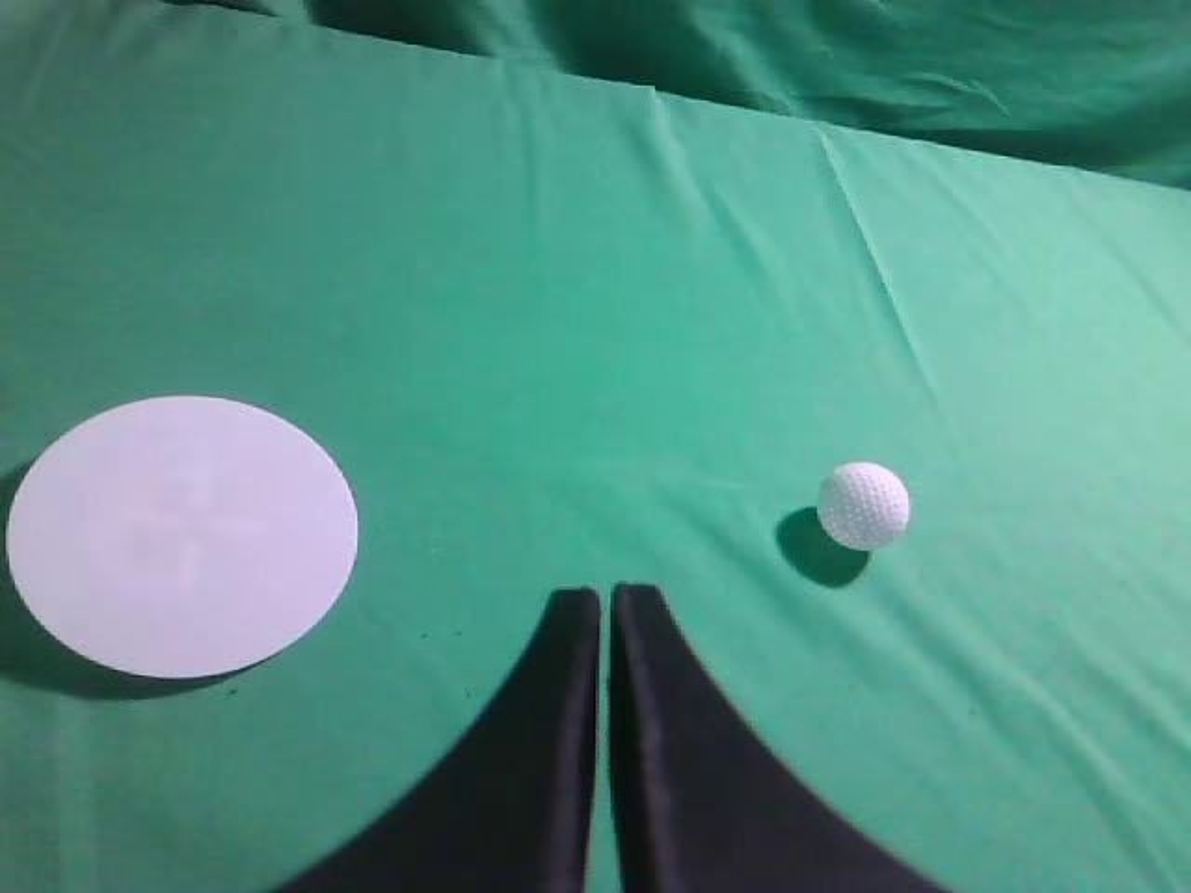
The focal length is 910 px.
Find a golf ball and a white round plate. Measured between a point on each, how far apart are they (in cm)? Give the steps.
Golf ball: at (862, 497), depth ≈ 40.1 cm
White round plate: at (183, 529), depth ≈ 34.3 cm
Offset across the image ≈ 27.0 cm
Depth offset = 40.1 − 34.3 = 5.8 cm
Distance = √(offset across the image² + depth offset²) = √(27.0² + 5.8²) = 27.6 cm
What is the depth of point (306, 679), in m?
0.326
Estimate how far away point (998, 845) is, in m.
0.346
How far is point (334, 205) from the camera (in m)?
0.502
